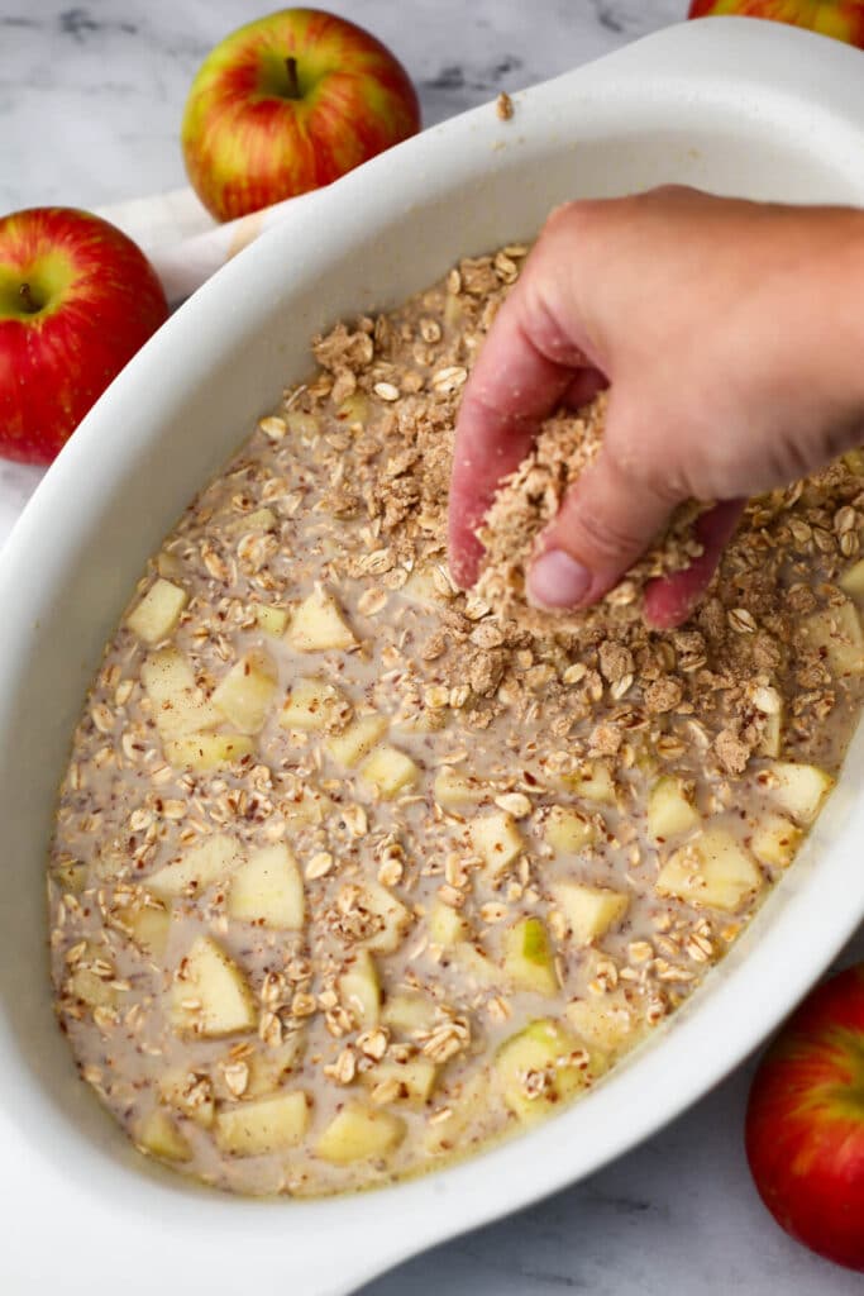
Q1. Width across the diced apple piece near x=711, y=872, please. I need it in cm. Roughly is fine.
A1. 2 centimeters wide.

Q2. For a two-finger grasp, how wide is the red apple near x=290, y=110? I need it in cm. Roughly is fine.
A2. Maybe 7 centimeters.

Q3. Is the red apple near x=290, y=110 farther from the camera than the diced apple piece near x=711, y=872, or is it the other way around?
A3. The red apple is the farther one.

